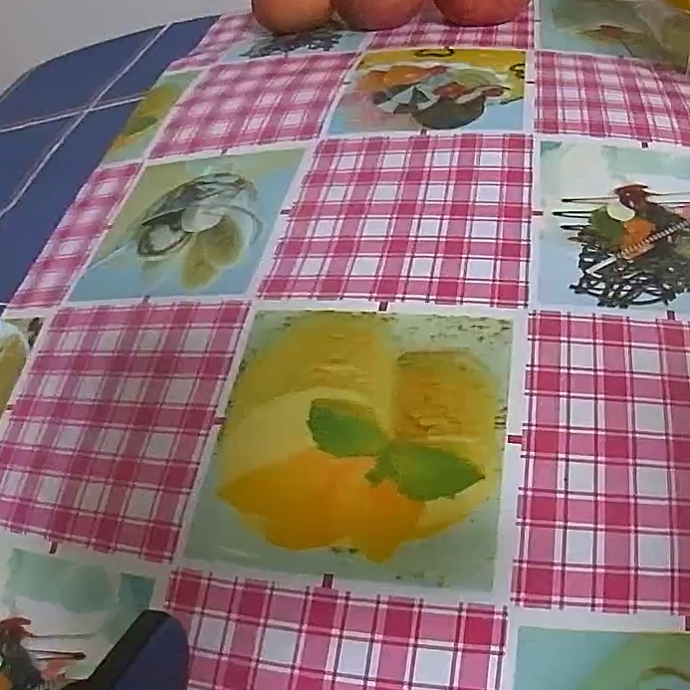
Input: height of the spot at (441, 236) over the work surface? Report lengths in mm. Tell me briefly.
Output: It's 0 mm up.
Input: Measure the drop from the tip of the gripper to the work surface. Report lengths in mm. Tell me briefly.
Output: The drop is 68 mm.
